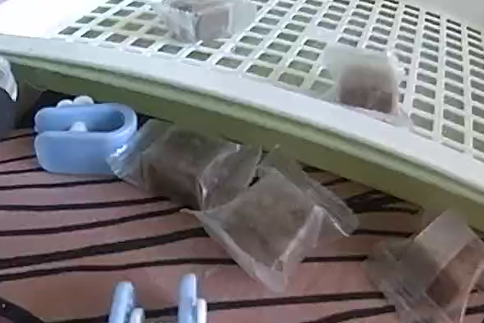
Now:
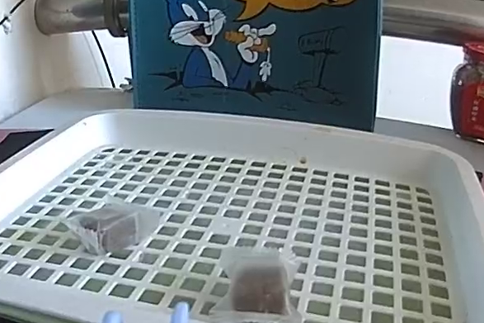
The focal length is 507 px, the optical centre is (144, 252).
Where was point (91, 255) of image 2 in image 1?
[180, 42]
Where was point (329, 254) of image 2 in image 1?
[427, 78]
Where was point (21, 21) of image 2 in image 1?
out of view
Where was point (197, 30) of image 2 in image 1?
out of view
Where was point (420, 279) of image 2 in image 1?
out of view
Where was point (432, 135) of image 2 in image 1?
out of view
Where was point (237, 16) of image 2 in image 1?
out of view
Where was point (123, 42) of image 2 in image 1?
out of view
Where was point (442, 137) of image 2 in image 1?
out of view
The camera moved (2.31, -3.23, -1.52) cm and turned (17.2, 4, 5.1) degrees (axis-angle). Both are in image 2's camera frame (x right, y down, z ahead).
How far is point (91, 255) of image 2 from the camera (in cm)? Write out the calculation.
Match in image 1: (180, 42)
Lens distortion: too large to triangulate
Depth by eye ≈ 27.9 cm
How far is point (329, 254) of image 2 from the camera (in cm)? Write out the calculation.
Match in image 1: (427, 78)
Lens distortion: too large to triangulate
Depth by eye ≈ 26.5 cm
